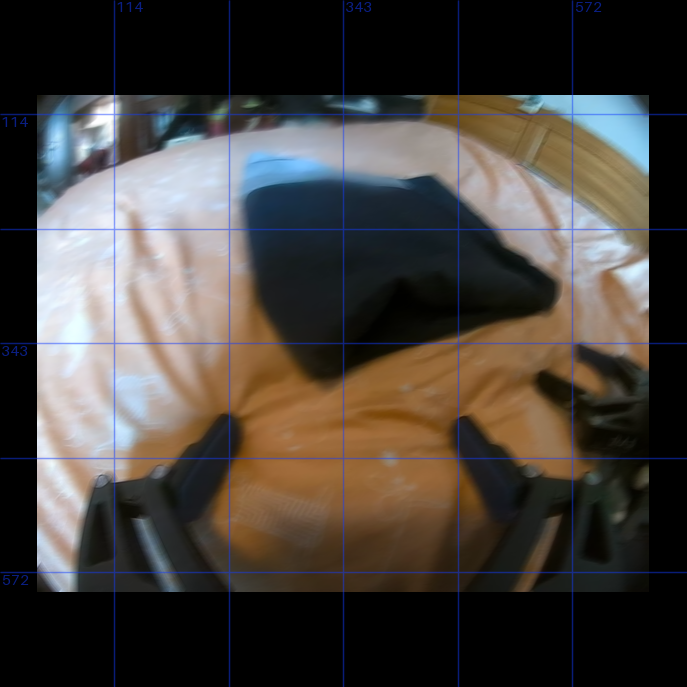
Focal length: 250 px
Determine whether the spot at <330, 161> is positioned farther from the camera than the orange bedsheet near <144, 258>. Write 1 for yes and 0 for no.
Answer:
1
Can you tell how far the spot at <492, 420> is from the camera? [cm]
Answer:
approximately 11.9 cm
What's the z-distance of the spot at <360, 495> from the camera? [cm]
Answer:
approximately 8.9 cm
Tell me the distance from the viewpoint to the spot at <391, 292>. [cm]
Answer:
approximately 11.2 cm
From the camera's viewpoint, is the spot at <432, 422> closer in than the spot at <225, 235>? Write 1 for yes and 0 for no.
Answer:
1
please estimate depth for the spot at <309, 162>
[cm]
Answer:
approximately 34.4 cm
